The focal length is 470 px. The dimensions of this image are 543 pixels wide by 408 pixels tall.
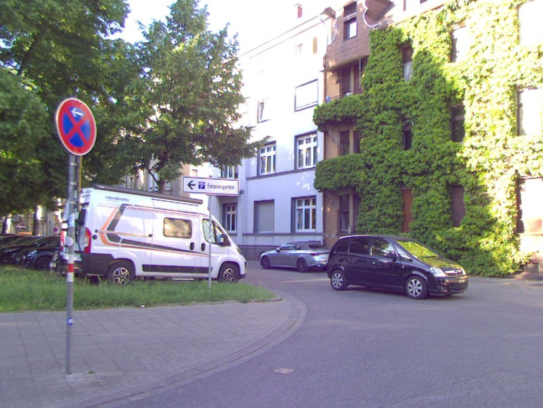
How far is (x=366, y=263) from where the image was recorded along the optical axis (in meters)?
12.7

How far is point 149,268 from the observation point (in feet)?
41.5

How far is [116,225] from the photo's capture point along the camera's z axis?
39.4 ft

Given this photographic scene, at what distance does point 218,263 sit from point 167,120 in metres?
5.24

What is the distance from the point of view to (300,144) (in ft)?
94.6

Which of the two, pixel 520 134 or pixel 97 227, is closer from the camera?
pixel 97 227

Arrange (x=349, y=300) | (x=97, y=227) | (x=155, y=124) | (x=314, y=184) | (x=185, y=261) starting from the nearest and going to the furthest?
(x=349, y=300), (x=97, y=227), (x=185, y=261), (x=155, y=124), (x=314, y=184)

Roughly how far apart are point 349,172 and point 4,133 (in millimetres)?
15094

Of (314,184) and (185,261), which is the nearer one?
(185,261)

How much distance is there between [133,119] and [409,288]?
10491 mm

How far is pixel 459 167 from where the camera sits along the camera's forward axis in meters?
19.7

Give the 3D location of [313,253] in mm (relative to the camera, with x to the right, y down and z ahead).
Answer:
(1996, 2263, 21945)

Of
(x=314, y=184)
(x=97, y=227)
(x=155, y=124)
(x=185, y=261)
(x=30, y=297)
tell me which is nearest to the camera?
(x=30, y=297)

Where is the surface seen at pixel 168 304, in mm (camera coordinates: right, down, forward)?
(-2368, 2230, 10623)

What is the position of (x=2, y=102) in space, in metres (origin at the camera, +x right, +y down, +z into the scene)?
(-7.95, -2.86, 13.91)

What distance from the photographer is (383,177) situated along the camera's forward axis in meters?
22.4

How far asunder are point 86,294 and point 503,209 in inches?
619

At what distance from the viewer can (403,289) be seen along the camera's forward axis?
1182 cm

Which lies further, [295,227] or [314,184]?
[295,227]

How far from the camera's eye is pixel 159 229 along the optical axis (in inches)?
503

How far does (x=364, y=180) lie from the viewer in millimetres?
23371

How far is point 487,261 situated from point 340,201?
880cm

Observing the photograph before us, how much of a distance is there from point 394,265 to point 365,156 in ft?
38.9
